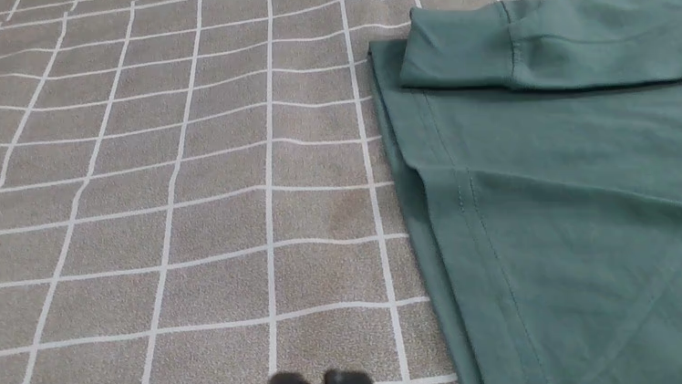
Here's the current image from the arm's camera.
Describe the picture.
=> A folded green garment lies on the right side of a grayish-brown fabric surface with a white grid pattern, and two dark tips show at the bottom edge.
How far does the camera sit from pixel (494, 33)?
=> 45.9 cm
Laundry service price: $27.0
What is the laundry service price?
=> The laundry service price is $27.0.
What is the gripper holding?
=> Nothing.
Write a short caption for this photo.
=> Green clothing resting on a checked fabric surface.
